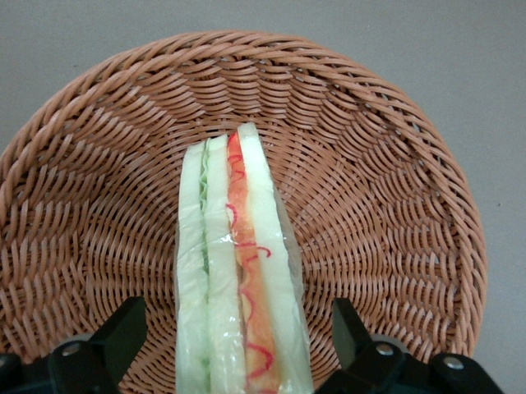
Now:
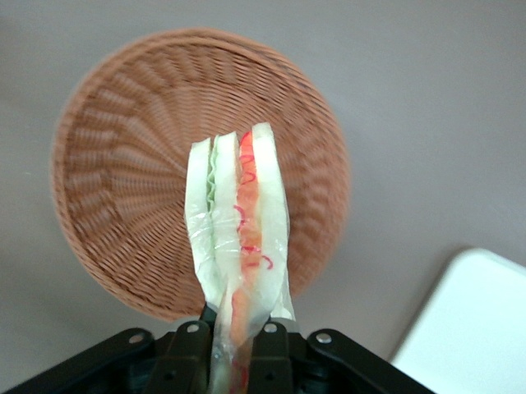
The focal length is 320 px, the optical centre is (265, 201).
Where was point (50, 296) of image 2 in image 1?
out of view
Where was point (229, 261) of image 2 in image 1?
moved
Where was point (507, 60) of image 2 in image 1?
out of view
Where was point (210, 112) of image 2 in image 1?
hidden
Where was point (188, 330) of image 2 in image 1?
on the gripper
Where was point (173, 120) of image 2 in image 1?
hidden
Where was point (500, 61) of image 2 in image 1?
out of view
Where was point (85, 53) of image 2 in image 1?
[73, 42]
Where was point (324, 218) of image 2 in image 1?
hidden
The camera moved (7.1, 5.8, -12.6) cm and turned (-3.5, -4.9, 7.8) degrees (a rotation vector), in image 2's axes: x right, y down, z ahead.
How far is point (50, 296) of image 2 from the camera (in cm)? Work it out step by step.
In image 1: out of view, so can't triangulate
Depth by eye ≈ 39.4 cm
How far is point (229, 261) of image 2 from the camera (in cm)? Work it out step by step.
In image 1: it moved, so can't triangulate
Depth by eye ≈ 14.3 cm
